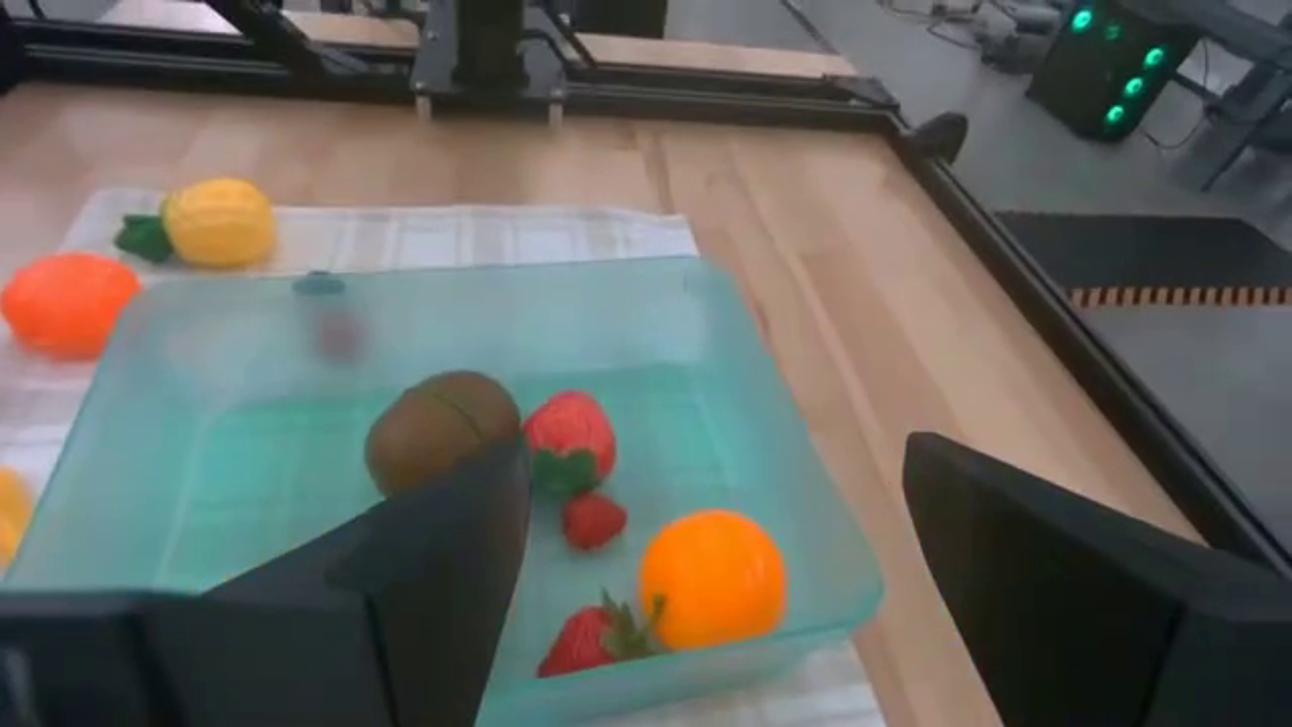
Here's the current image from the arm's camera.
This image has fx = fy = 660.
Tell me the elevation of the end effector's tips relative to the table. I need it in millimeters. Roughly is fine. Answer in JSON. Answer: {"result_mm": 176}
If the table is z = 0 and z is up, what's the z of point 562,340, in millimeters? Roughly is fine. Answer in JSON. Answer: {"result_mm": 22}
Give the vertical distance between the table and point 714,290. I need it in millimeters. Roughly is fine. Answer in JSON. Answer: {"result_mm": 63}
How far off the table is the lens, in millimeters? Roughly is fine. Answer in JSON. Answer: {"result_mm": 265}
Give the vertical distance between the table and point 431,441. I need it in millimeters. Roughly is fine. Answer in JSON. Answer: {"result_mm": 47}
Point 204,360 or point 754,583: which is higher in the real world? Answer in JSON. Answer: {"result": "point 754,583"}
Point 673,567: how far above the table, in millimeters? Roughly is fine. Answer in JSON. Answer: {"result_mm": 46}
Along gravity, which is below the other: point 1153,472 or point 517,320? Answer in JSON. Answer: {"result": "point 1153,472"}
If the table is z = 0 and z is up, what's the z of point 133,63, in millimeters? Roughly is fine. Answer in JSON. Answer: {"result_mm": 17}
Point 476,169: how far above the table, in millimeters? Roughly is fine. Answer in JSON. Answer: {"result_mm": 0}
